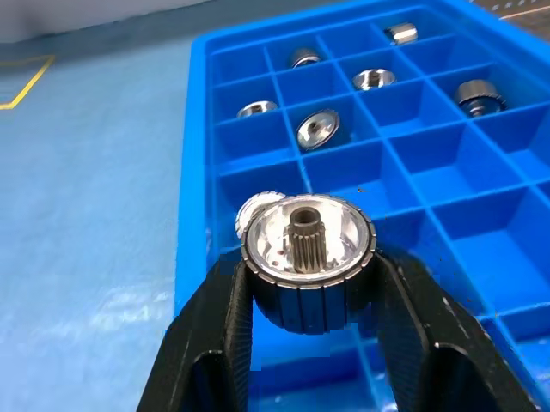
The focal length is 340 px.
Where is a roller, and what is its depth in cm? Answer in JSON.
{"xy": [308, 258], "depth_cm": 8.8}
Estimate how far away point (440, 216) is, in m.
0.165
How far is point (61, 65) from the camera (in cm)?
44.5
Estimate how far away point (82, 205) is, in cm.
26.1
